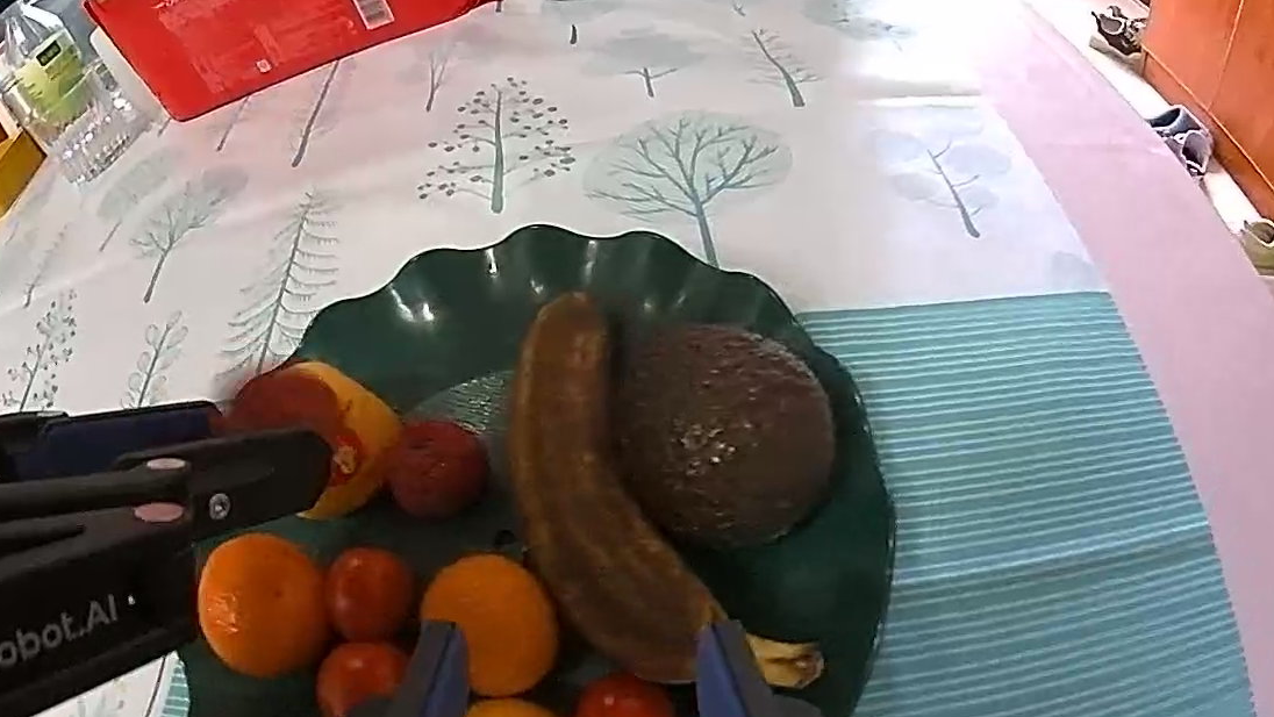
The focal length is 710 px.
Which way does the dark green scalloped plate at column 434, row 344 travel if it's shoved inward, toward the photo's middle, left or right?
right
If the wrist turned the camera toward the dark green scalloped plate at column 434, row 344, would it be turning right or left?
left
